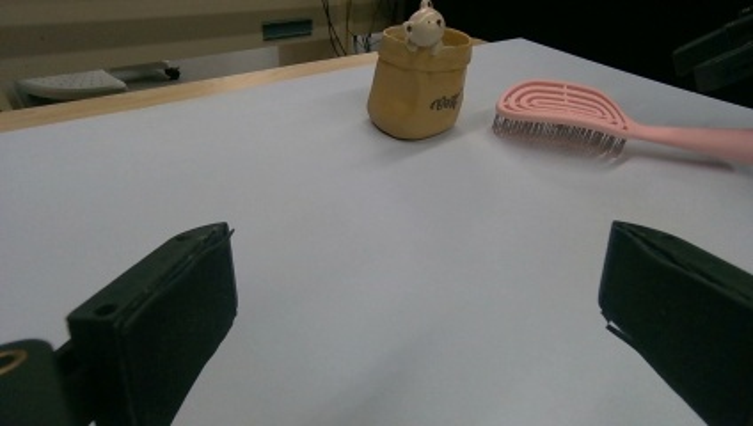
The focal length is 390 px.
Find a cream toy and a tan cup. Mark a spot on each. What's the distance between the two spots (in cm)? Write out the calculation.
Cream toy: pixel (425, 25), depth: about 27.0 cm
Tan cup: pixel (420, 77), depth: about 29.8 cm
Difference in the image plane: about 2.6 cm
Depth difference = 29.8 - 27.0 = 2.8 cm
Distance = sqrt(difference in the image plane^2 + depth difference^2) = sqrt(2.6^2 + 2.8^2) = 3.8 cm
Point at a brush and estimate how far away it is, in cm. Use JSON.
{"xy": [560, 114], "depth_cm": 32.9}
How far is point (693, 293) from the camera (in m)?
0.068
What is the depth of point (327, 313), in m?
0.187
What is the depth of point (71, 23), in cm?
107.4
